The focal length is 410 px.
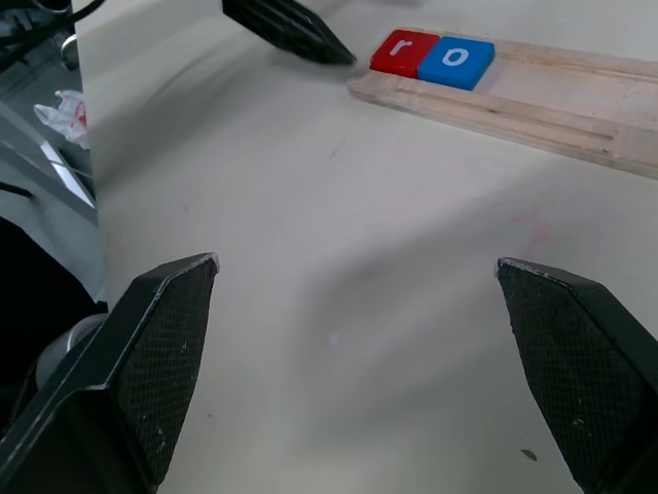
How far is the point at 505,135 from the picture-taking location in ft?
0.606

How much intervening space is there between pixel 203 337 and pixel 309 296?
82 millimetres

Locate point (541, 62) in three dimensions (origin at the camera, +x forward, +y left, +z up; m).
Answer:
(0.203, -0.110, 0.094)

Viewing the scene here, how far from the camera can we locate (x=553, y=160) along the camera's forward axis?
173 millimetres

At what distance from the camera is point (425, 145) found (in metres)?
0.197

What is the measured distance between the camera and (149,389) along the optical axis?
0.064 m

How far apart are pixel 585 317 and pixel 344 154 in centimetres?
15.7

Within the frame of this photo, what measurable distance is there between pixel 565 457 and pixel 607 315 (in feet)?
0.090

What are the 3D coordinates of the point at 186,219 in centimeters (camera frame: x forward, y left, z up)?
(21.7, 7.4, 1.5)

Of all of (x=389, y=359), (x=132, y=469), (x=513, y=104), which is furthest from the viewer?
(x=513, y=104)

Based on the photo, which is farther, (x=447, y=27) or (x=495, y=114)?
(x=447, y=27)

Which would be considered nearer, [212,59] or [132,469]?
[132,469]

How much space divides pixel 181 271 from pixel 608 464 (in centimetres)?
8.0

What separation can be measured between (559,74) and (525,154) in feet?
0.174

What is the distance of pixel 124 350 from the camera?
0.198 ft

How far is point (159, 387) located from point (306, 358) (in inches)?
3.68

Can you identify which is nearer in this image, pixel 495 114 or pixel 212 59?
pixel 495 114

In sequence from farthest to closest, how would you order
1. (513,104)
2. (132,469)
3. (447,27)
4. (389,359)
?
(447,27) > (513,104) > (389,359) > (132,469)

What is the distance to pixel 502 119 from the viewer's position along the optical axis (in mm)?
188

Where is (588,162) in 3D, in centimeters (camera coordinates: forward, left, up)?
(16.8, -11.1, 3.5)

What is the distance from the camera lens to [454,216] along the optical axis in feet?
0.556

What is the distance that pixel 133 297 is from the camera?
7.1 centimetres

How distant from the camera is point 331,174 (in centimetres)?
20.5
